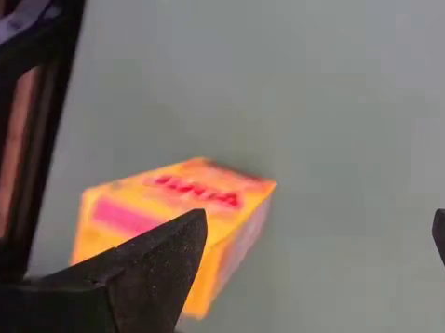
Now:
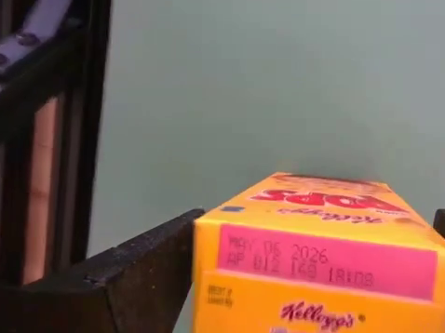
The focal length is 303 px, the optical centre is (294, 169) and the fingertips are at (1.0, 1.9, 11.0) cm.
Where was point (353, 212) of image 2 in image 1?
[195, 204]
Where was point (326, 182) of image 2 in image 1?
[224, 175]
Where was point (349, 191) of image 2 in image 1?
[229, 185]
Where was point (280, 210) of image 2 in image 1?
[146, 194]
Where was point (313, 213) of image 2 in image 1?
[166, 200]
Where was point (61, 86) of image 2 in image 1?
[42, 58]
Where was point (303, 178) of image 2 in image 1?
[213, 167]
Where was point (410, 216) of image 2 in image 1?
[233, 213]
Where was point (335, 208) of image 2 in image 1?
[187, 199]
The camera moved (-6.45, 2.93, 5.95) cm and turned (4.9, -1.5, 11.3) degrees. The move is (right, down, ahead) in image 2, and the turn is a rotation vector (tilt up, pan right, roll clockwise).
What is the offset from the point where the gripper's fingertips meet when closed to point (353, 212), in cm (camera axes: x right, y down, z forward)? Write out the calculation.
In image 1: (195, 204)
Lens distortion: small
With the camera's turn undone = (195, 204) rotated by (-4.9, 1.5, -11.3) degrees = (214, 248)
Disparity in x = 214 - 353 = -139 px
Pixels from centre = 214 - 294 = -80 px
Depth = (focal length * move right - pixels from centre * move ahead) / disparity = (303 * (-6.45) - (-80) * 5.95) / (-139) = (-1954.35 - (-476)) / (-139) = -1478.35 / (-139) = 10.6 cm
Right of the camera = (x - centre x) * depth / focal length = (353 - 294) * 10.6 / 303 = 2.1 cm
Down from the camera = (y - centre y) * depth / focal length = (212 - 169) * 10.6 / 303 = 1.5 cm
Offset = (right, down, depth) - fingertips = (2.1, 1.5, 10.6) - (1.0, 1.9, 11.0) = (1.1, -0.4, -0.4) cm
Between the fingers? yes
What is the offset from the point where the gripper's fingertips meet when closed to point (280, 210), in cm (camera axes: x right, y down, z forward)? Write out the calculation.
In image 1: (146, 194)
Lens distortion: small
With the camera's turn undone = (146, 194) rotated by (-4.9, 1.5, -11.3) degrees = (164, 248)
Disparity in x = 164 - 280 = -116 px
Pixels from centre = 164 - 294 = -130 px
Depth = (focal length * move right - pixels from centre * move ahead) / disparity = (303 * (-6.45) - (-130) * 5.95) / (-116) = (-1954.35 - (-773.5)) / (-116) = -1180.85 / (-116) = 10.2 cm
Right of the camera = (x - centre x) * depth / focal length = (280 - 294) * 10.2 / 303 = -0.5 cm
Down from the camera = (y - centre y) * depth / focal length = (210 - 169) * 10.2 / 303 = 1.4 cm
Offset = (right, down, depth) - fingertips = (-0.5, 1.4, 10.2) - (1.0, 1.9, 11.0) = (-1.5, -0.5, -0.8) cm
Between the fingers? yes
